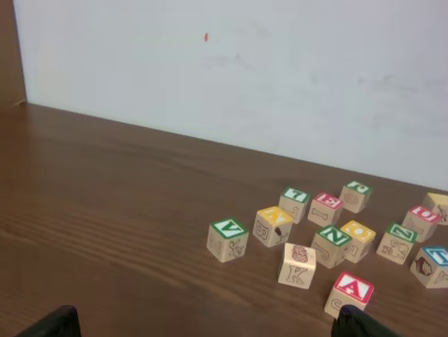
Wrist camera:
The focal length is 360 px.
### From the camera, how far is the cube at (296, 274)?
It's about 33.7 centimeters away.

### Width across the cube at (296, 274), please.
That'd be about 3.0 centimeters.

